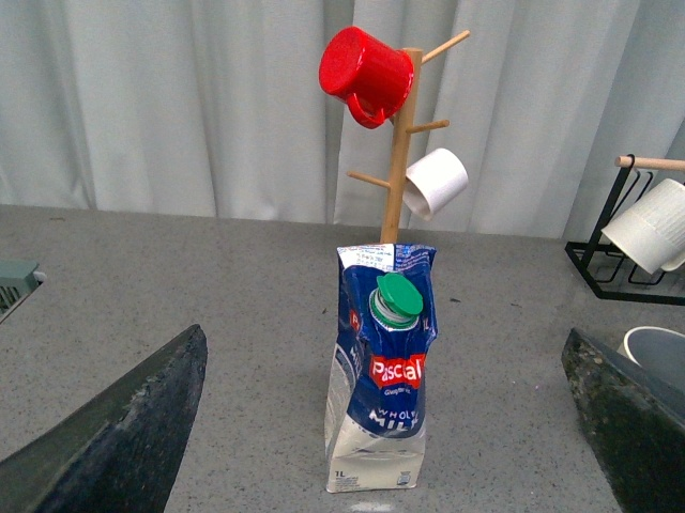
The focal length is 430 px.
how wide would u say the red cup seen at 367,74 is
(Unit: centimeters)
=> 9.4
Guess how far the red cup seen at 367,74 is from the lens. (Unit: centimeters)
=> 40.3
